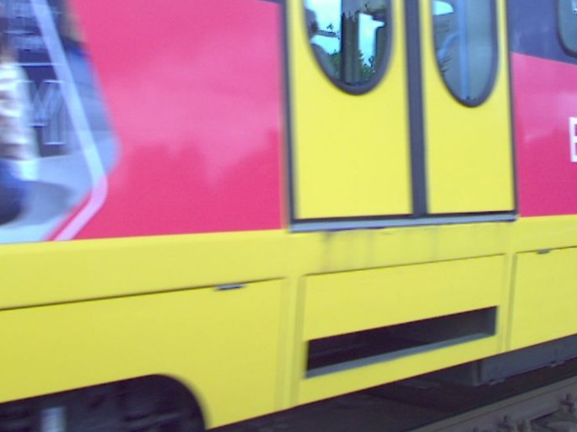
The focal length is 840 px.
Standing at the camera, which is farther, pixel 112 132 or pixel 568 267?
pixel 568 267

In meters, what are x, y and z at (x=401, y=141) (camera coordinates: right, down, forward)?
(0.42, -0.27, 3.18)

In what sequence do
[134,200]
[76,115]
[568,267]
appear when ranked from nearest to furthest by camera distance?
1. [76,115]
2. [134,200]
3. [568,267]

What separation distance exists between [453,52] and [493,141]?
0.46m

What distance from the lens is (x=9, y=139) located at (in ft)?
7.25

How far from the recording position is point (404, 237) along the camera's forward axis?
3168 millimetres

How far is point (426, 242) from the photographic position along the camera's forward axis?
3271 mm

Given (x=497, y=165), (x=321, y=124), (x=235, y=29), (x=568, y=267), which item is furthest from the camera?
(x=568, y=267)

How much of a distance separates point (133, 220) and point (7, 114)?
47 cm

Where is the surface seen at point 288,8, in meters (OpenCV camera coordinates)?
(0.00, -0.65, 2.70)

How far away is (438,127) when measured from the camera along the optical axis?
333cm

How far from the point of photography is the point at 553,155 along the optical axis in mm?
3998

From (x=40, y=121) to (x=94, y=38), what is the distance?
0.28 metres

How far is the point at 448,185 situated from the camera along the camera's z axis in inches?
133

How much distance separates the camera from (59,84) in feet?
6.95

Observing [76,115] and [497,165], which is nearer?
[76,115]

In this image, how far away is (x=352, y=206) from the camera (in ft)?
9.68

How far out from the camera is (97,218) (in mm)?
2213

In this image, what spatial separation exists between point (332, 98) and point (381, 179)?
377mm

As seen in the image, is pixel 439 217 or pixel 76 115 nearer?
pixel 76 115

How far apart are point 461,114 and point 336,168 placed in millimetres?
794

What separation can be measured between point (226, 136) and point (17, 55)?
72 centimetres

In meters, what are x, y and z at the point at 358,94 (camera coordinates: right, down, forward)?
(0.25, -0.42, 3.00)
